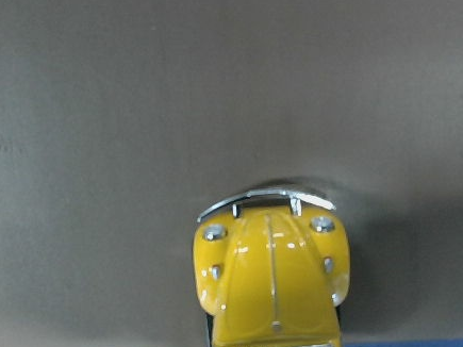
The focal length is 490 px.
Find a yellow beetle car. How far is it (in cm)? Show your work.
Pixel: (270, 245)
Opposite edges: (211, 327), (338, 325)
Size in the image = √((338 − 211)² + (327 − 325)²) = 127 px
True size ≈ 3.5 cm
Distance from the camera = focal length × true size ÷ size in the image = 490 × 3.5 ÷ 127 = 13.5 cm
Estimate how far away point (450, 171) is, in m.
0.164
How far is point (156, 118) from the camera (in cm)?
16.0
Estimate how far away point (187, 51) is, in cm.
15.5
